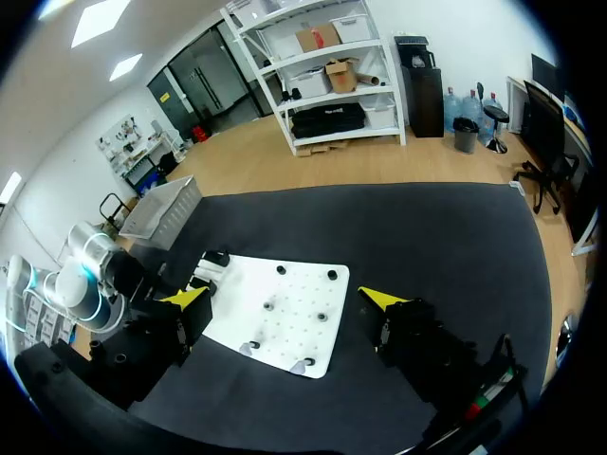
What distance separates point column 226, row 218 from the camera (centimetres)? 46.8 centimetres
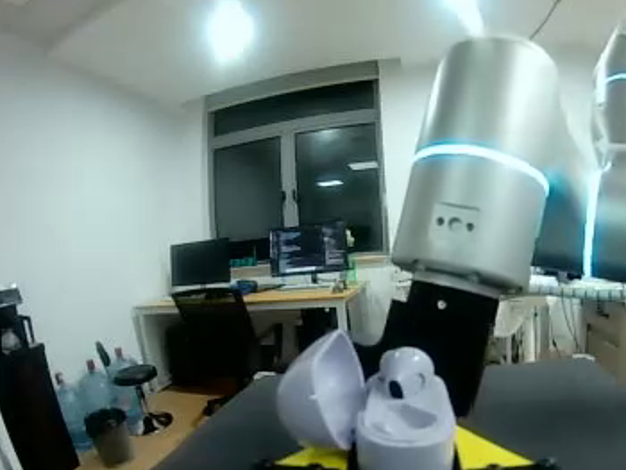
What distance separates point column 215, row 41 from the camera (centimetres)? 237.5 centimetres
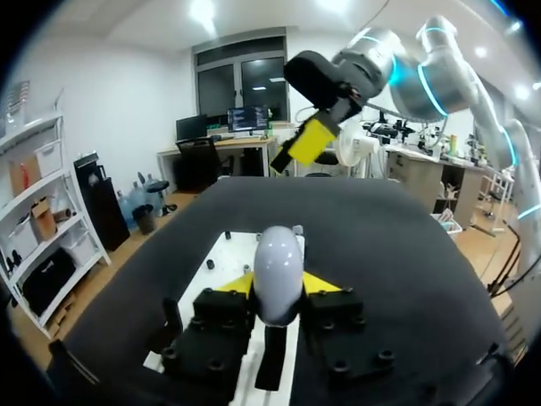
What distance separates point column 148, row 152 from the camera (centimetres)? 219.1 centimetres
